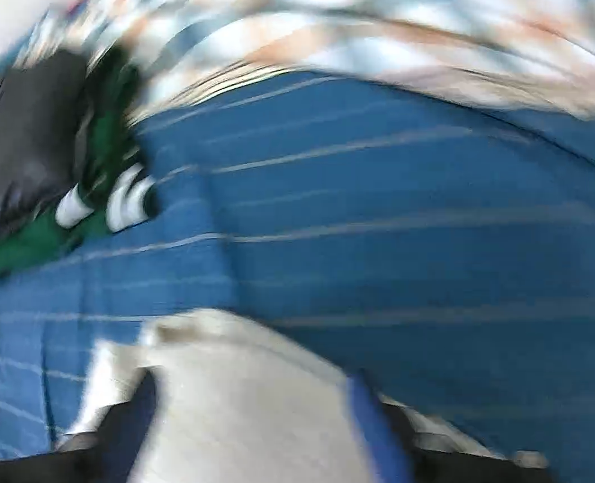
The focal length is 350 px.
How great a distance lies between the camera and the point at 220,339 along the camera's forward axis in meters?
0.213

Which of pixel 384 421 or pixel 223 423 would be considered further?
pixel 223 423

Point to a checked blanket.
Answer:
[369, 3]

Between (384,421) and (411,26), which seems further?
(411,26)

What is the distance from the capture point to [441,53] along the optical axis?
203 millimetres

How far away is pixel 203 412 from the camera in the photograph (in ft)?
0.626

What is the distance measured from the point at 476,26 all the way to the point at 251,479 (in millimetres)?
345

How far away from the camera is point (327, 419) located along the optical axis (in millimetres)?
181

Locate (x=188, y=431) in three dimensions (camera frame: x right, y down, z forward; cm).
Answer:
(-6.7, 11.9, 18.7)

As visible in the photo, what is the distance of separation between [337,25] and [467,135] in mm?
132

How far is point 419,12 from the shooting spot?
0.685 feet

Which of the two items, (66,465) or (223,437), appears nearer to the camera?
(66,465)

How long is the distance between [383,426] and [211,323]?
0.156 meters

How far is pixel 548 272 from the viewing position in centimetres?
15.0

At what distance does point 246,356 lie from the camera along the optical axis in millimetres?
205

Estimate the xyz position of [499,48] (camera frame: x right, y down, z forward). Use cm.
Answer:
(15.0, -14.4, 19.3)

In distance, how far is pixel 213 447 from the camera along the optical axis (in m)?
0.182

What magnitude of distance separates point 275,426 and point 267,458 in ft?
0.069
